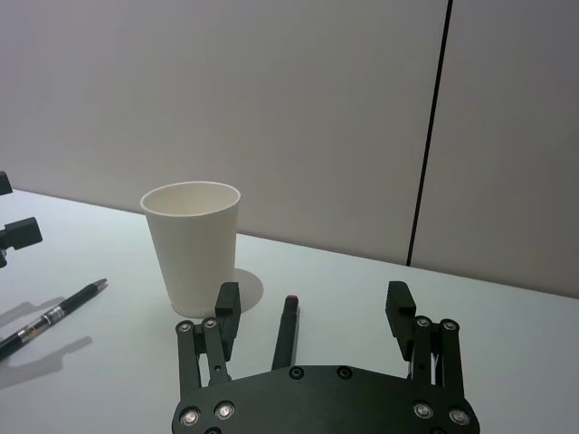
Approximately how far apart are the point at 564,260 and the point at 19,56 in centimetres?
77.9

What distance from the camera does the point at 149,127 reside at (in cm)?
49.9

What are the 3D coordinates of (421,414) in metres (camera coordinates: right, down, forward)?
(0.038, 0.057, 0.102)

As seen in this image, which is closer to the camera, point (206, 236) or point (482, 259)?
point (206, 236)

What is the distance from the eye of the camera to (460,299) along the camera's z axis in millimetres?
373

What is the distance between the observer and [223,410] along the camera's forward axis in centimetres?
10.7

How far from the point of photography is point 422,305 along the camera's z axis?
0.364 metres

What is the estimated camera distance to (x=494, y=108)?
34.0cm

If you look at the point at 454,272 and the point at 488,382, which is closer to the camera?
the point at 488,382

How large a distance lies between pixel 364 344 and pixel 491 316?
0.141 meters

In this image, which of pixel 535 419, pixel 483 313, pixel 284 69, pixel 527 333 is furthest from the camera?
pixel 284 69

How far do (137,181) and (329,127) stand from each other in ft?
1.048

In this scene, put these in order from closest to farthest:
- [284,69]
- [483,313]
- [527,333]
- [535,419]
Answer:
[535,419], [527,333], [483,313], [284,69]

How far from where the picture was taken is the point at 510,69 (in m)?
0.323

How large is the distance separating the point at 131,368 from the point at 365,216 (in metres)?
0.293

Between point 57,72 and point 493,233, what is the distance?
62.9 cm

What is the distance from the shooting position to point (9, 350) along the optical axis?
29.2 centimetres

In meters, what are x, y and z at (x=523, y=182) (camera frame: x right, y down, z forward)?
(0.235, -0.035, 0.356)

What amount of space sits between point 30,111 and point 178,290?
18.61 inches

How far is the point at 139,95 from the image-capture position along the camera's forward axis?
48.4cm

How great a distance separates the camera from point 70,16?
1.561 ft

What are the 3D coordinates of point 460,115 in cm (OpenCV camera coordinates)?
(17.0, -10.2, 35.3)

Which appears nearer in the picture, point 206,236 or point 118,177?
point 206,236
